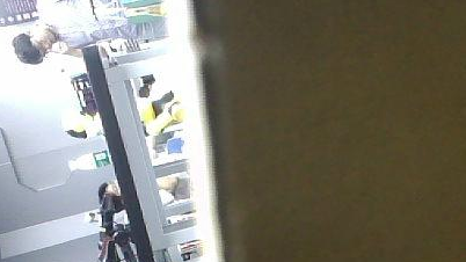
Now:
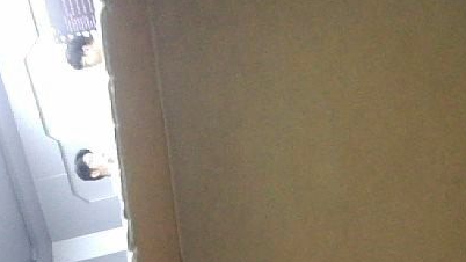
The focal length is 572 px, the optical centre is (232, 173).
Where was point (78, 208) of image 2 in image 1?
[25, 198]
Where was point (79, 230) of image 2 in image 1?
[27, 220]
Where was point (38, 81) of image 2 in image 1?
out of view
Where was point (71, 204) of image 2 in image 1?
[18, 194]
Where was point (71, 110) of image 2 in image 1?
[14, 96]
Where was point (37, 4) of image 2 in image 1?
out of view
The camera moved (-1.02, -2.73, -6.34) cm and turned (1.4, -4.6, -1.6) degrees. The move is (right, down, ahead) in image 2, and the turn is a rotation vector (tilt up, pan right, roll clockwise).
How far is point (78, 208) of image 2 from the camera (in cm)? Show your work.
In image 1: (25, 198)
Lens distortion: small
Corrected for the turn = (25, 198) rotated by (-1.4, 4.6, 1.6) degrees = (75, 206)
Parallax in x = 75 - 78 = -3 px, too small to triangulate
Depth ~ 593.9 cm
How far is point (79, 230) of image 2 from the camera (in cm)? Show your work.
In image 1: (27, 220)
Lens distortion: small
Corrected for the turn = (27, 220) rotated by (-1.4, 4.6, 1.6) degrees = (76, 228)
Parallax in x = 76 - 79 = -3 px, too small to triangulate
Depth ~ 603.1 cm
